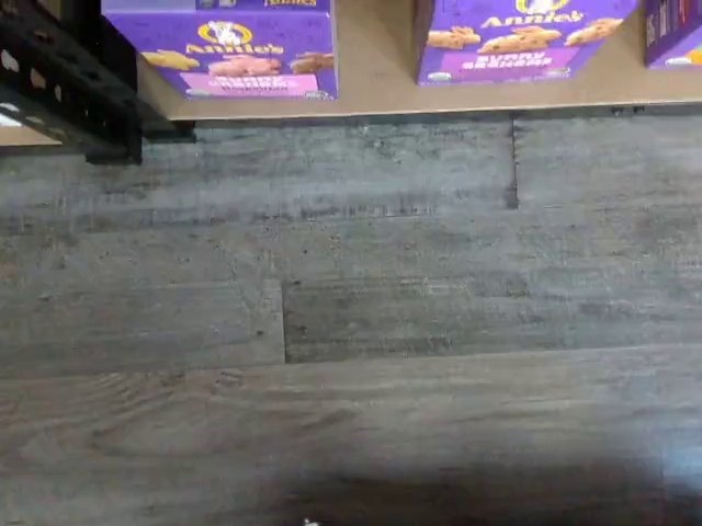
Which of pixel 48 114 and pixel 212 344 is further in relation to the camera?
pixel 212 344

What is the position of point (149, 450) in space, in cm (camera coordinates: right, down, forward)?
(-20.9, 17.5, 66.1)

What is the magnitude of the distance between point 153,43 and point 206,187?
233 mm

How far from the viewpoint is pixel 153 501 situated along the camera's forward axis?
65.9 cm

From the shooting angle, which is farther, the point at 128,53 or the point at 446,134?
the point at 446,134

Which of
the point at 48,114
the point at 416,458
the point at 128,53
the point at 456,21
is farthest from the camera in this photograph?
the point at 416,458

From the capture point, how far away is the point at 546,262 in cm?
65.8

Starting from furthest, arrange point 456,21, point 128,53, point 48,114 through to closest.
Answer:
point 128,53, point 48,114, point 456,21

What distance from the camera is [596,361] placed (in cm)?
65.4

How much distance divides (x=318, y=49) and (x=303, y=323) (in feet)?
0.95

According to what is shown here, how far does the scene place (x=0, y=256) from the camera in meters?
0.67

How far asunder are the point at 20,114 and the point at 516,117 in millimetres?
444

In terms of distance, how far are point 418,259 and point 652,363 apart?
250mm

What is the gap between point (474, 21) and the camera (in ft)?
1.49

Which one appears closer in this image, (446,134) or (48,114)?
(48,114)

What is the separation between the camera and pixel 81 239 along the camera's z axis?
0.67m

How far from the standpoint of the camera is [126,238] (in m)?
0.67

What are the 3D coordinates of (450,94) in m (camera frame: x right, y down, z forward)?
(0.081, -0.163, 0.599)

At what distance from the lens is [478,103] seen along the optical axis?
60.1cm

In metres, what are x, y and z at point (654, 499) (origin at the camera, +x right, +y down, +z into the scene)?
(0.287, 0.219, 0.650)

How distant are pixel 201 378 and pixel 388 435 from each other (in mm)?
195

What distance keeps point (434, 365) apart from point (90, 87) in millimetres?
393

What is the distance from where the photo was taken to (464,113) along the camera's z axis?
2.182ft
